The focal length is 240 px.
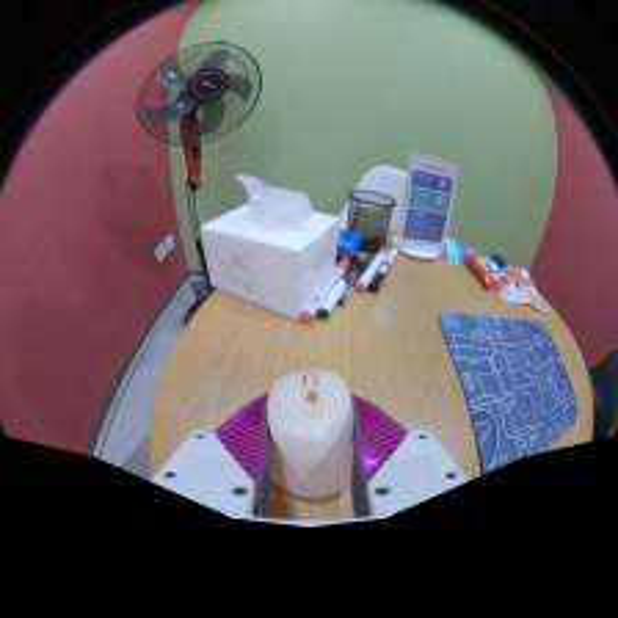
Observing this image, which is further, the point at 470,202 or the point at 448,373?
the point at 470,202

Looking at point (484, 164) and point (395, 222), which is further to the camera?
point (484, 164)

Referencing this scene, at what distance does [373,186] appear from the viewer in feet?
2.805

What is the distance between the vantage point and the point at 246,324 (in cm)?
28.0

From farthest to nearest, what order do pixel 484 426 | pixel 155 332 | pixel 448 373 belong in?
pixel 155 332 → pixel 448 373 → pixel 484 426

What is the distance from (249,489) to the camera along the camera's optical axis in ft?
0.206

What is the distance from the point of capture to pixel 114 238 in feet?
2.546

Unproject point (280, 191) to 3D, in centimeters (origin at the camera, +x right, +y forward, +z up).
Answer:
(-3.2, 24.1, 12.7)

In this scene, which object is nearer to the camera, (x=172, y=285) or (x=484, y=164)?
(x=484, y=164)

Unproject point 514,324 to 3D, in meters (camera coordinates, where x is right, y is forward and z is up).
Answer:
(0.355, 0.300, -0.028)

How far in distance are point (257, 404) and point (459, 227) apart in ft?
4.673

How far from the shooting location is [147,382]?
3.090 feet

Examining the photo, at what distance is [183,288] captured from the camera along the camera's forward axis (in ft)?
4.814

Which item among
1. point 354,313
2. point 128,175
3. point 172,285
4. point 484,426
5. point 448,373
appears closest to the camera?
point 484,426

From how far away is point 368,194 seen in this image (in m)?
0.401

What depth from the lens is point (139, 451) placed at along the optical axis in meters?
0.675

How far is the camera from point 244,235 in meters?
0.248

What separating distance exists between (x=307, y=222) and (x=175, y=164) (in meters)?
1.280

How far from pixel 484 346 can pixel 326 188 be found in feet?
3.498

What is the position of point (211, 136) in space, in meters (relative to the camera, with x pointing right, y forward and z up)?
(-0.342, 0.624, 0.596)

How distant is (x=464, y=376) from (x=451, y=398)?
0.036 metres

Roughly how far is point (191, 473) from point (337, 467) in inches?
3.42

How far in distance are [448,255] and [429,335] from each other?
0.908ft
